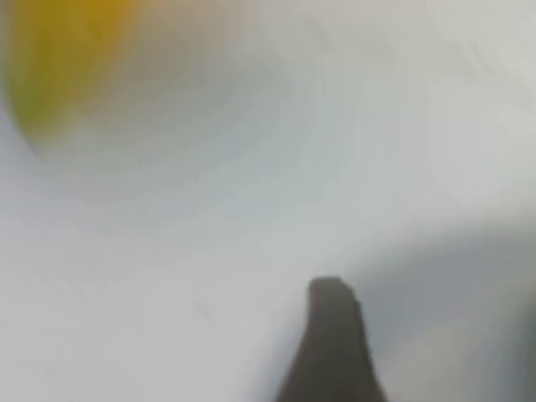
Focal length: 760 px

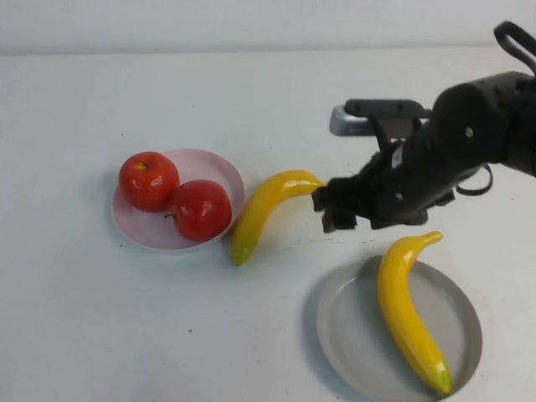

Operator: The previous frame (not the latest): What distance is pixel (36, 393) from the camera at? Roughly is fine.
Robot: around 27 centimeters
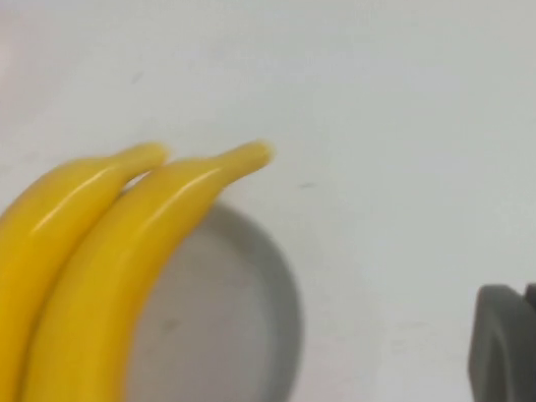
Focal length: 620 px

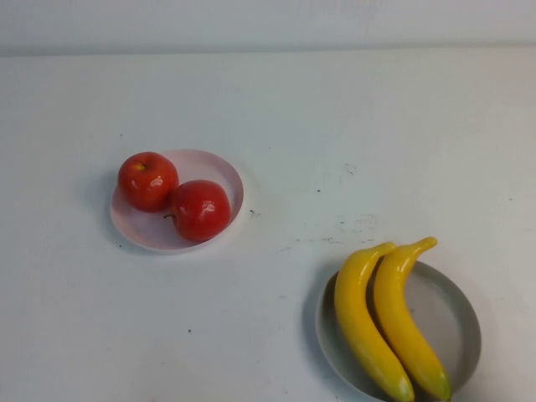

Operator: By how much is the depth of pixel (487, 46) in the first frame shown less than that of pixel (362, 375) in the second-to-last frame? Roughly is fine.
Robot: 5 centimeters
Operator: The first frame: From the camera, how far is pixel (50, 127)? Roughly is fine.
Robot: around 24 centimeters
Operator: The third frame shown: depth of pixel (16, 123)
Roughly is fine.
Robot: around 44 centimeters
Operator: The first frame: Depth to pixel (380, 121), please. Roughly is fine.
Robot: around 24 centimeters
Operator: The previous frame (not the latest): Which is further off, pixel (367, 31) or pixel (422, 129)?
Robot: pixel (367, 31)
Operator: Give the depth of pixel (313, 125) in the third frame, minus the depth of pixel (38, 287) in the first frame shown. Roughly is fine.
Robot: 15 centimeters
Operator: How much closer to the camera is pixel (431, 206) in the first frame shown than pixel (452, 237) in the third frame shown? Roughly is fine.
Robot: 10 centimeters
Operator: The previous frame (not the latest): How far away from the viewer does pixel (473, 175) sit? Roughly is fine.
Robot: around 37 centimeters
